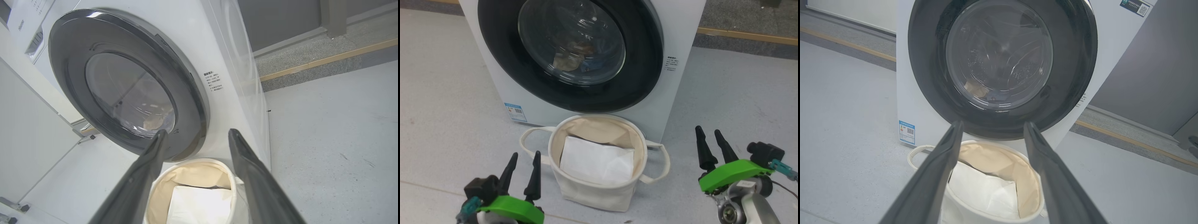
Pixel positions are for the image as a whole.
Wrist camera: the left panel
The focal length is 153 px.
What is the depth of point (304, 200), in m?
0.478
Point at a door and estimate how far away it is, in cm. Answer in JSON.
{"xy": [68, 77], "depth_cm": 41.2}
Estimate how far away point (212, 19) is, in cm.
28.5
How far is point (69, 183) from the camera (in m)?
1.334
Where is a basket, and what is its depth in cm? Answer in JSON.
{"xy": [161, 190], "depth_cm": 54.8}
